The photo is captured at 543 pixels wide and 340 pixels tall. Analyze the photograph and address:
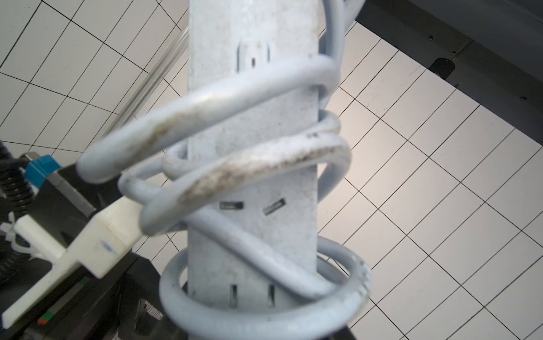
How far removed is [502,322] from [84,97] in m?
1.09

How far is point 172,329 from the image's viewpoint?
0.215 ft

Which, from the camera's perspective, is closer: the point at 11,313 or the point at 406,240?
the point at 11,313

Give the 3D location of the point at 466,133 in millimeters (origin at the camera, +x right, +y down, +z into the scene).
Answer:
(428, -76, 528)

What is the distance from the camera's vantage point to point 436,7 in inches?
71.80

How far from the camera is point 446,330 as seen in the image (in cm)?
50.7

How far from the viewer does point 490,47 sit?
180.0cm

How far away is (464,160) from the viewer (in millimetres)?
525

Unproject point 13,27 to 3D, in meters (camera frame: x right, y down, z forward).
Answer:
(-0.503, -0.259, 0.372)

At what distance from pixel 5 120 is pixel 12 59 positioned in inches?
5.86

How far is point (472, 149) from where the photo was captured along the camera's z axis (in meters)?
0.52

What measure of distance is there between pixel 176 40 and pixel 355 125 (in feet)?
1.91

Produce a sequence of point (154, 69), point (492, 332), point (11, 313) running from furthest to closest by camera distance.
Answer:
point (154, 69)
point (492, 332)
point (11, 313)

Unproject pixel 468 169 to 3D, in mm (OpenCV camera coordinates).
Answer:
(426, -2, 523)

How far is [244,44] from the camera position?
70 mm

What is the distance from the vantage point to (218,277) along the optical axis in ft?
0.24

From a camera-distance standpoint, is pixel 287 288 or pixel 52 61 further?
pixel 52 61

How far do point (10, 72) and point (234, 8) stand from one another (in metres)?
0.66

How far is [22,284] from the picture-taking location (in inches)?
4.98

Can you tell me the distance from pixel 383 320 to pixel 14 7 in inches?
38.00

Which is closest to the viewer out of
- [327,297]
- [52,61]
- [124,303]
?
[327,297]

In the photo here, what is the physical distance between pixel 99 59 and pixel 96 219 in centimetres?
64.7
